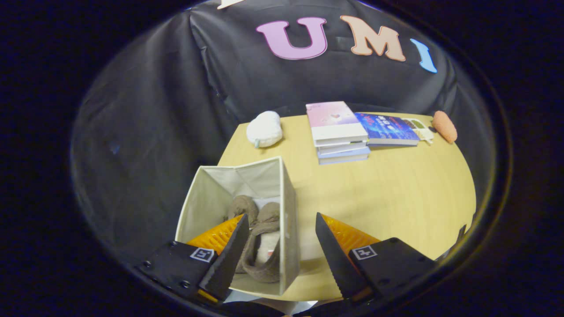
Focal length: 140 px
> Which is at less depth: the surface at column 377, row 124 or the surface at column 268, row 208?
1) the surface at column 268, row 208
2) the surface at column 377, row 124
1
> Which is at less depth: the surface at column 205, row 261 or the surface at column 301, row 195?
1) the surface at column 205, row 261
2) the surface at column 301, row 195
1
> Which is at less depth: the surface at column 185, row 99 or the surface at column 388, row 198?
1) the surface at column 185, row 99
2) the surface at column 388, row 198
2
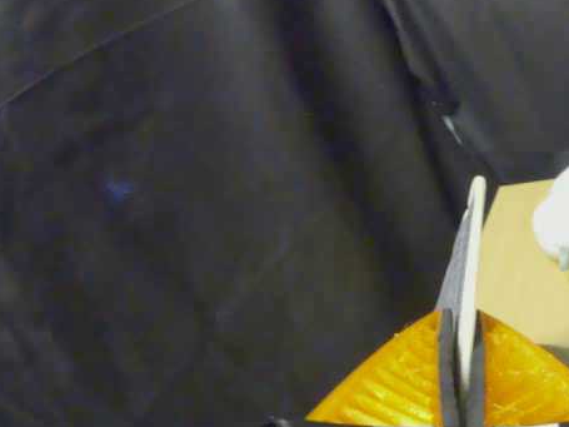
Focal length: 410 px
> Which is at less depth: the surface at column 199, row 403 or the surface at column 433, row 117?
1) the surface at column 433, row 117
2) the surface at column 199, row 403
2
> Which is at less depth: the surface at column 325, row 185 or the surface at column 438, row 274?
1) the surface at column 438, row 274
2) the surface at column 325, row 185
2
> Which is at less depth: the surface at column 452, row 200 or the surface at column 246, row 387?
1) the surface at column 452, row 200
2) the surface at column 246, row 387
2
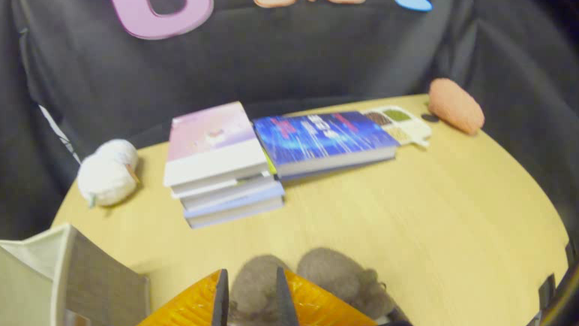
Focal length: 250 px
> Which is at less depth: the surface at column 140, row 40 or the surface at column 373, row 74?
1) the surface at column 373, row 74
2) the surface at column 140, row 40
2
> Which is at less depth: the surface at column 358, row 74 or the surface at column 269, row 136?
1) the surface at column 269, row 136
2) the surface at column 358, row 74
1
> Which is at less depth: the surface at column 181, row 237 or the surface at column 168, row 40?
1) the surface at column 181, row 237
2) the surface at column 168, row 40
1
